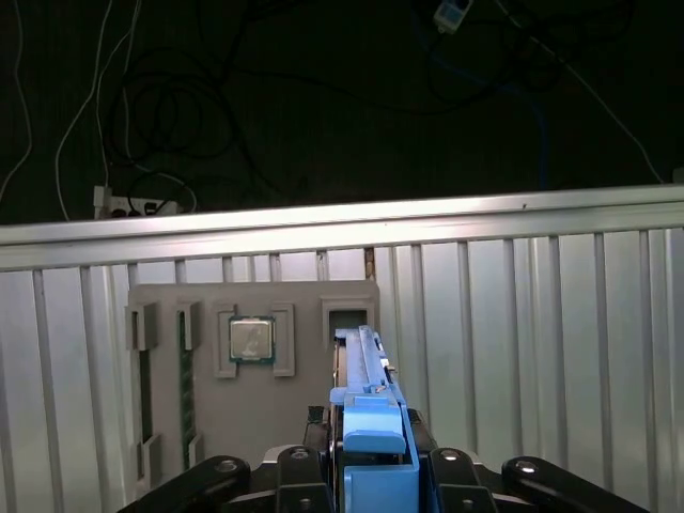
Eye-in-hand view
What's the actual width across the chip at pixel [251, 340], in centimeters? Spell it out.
Four centimetres
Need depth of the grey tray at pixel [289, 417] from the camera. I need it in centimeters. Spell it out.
Thirty-five centimetres
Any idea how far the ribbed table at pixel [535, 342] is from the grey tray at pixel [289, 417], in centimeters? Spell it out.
Twenty-two centimetres
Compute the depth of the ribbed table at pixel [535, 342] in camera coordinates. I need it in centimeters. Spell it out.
Thirty-six centimetres
